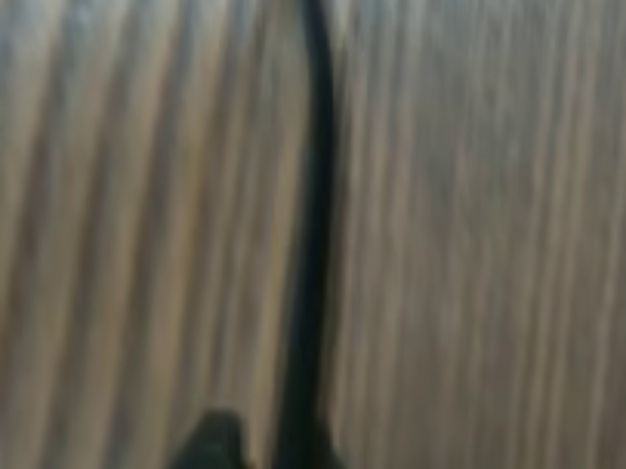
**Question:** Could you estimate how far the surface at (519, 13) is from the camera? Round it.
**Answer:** about 0.13 m

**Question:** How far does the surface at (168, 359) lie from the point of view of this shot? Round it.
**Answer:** about 0.13 m

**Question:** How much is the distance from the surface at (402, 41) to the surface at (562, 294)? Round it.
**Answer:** about 0.04 m

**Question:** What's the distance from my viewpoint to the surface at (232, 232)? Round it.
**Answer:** about 0.13 m

